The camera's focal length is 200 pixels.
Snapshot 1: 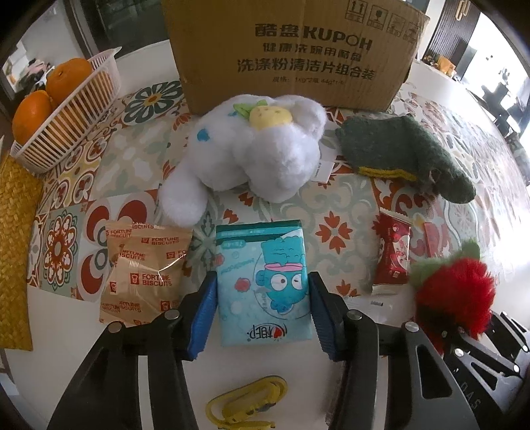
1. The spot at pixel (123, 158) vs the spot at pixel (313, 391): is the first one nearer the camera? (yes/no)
no
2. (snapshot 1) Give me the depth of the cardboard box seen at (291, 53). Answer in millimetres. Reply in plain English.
122 mm, roughly.
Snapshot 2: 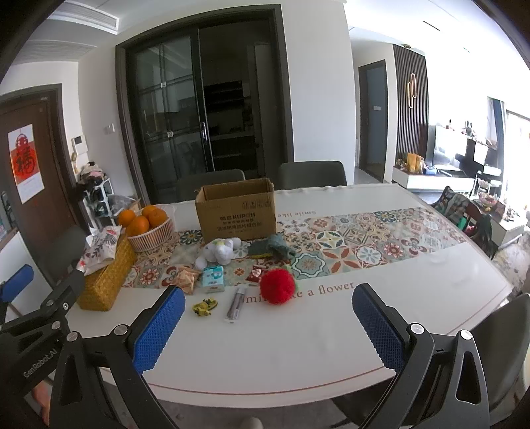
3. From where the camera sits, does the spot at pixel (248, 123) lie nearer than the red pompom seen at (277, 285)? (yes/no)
no
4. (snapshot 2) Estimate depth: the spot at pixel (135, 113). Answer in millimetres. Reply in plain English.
Approximately 1422 mm.
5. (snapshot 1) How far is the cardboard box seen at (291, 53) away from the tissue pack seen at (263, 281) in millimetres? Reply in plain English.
Somewhere around 174 mm.
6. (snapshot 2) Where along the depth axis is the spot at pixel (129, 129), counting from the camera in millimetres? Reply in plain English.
Roughly 1439 mm from the viewpoint.
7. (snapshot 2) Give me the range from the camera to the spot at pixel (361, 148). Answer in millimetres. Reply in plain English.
Roughly 3577 mm.
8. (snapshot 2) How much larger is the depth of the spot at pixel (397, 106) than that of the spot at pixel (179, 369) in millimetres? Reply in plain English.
Around 1775 mm deeper.
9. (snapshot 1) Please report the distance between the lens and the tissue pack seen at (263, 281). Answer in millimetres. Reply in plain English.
105 mm or so.
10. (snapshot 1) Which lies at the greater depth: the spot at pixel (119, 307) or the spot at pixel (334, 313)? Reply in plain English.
The spot at pixel (119, 307) sits farther back.
